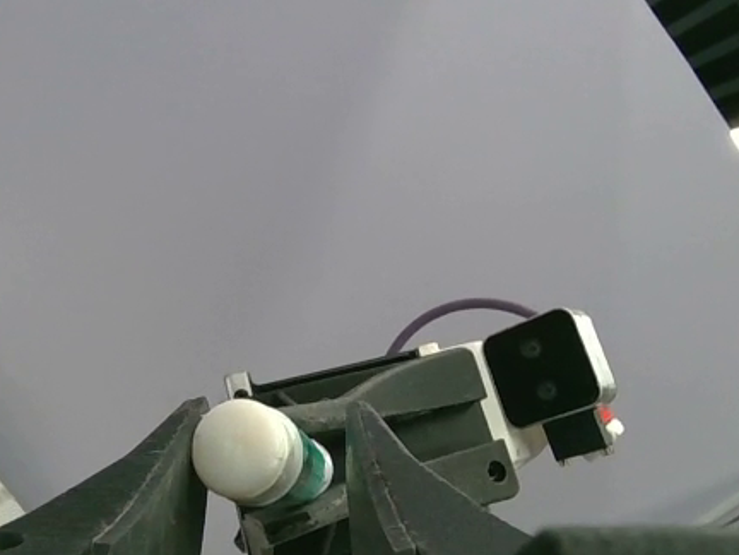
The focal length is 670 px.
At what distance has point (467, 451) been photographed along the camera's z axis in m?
0.24

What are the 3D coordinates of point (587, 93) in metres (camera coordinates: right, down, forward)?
(0.240, -0.203, 0.784)

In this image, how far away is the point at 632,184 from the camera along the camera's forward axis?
79.1cm

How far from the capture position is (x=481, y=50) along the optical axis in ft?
2.57

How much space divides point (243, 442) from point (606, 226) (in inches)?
29.31

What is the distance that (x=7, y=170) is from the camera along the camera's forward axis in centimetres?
79.7

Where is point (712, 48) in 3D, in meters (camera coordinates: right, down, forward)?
(1.275, -0.848, 2.685)

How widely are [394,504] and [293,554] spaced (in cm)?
15.2

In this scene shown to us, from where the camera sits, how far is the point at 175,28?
784 millimetres

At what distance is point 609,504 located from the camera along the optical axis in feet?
2.72

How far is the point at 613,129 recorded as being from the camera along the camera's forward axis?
786mm

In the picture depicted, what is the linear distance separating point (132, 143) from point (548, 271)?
514mm

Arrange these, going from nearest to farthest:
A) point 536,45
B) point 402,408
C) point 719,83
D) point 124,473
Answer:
point 124,473, point 402,408, point 536,45, point 719,83

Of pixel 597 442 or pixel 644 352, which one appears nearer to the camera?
pixel 597 442

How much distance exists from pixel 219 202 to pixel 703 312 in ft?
1.90

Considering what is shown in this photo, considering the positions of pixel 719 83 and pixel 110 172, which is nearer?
pixel 110 172

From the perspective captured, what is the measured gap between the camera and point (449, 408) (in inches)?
10.06

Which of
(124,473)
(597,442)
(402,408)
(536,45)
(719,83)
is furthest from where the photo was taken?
(719,83)

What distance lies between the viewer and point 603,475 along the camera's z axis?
82.5 centimetres

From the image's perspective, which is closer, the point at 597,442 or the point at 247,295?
the point at 597,442

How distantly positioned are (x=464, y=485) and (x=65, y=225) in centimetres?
71.2

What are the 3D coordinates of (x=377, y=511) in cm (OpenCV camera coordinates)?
(0.1, 3.1, 8.9)

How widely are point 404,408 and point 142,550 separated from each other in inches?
6.17
